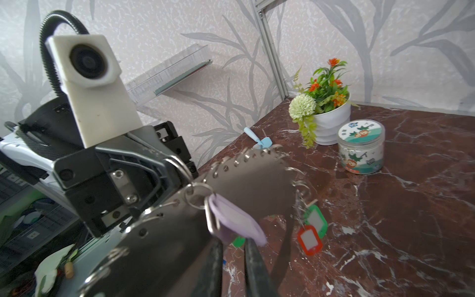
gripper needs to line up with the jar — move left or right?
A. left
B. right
B
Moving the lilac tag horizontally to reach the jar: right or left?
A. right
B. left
A
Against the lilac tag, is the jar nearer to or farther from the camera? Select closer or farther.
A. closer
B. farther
B
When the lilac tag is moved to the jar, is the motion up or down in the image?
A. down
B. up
B
